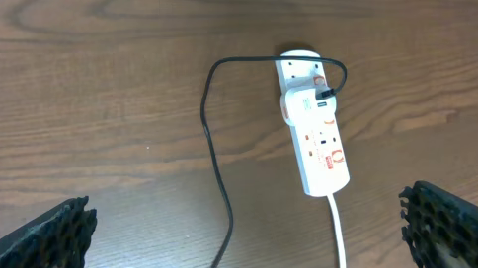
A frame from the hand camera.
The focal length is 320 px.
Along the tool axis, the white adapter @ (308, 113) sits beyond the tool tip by 12 in.
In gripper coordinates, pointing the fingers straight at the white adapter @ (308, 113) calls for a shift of 4 in to the right and 5 in down.
